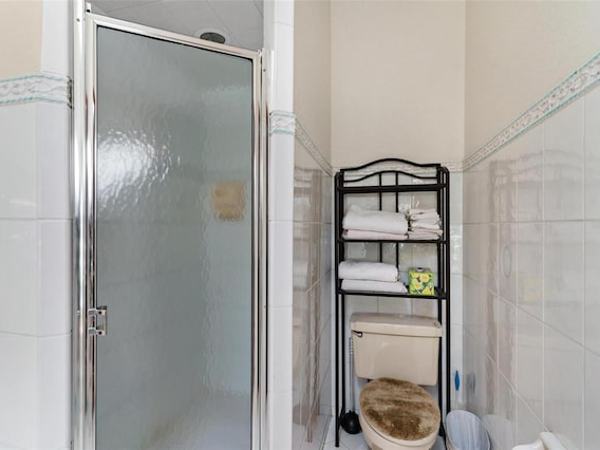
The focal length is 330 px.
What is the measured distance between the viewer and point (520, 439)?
3.39 feet

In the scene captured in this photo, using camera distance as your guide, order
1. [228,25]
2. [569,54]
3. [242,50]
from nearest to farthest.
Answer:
1. [569,54]
2. [242,50]
3. [228,25]

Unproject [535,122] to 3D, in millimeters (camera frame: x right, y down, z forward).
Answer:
(672, -295, 959)

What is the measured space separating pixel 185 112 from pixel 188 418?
962 mm

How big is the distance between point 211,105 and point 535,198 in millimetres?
995

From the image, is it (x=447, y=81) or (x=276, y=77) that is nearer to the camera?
(x=276, y=77)

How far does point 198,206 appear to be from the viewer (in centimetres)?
102

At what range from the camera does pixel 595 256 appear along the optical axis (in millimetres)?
676

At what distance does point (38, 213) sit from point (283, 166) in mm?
708

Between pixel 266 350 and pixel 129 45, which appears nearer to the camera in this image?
pixel 129 45

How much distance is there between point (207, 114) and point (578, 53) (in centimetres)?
96

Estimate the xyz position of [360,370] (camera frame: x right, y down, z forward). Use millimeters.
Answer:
(318, 765, 1735)

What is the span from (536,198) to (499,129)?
0.45 metres

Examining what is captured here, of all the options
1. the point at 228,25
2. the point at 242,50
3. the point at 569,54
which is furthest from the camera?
the point at 228,25

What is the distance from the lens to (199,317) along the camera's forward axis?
1.03 meters

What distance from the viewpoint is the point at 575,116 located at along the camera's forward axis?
0.76m

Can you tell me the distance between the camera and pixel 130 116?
934mm

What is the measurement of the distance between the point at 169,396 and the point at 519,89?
1.48 meters

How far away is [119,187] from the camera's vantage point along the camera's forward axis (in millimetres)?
929

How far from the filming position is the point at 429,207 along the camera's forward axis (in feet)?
6.04

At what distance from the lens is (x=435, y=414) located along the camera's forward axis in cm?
139

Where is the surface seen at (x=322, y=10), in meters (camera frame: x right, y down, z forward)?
(0.11, -1.10, 1.69)

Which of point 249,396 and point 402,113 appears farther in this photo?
point 402,113
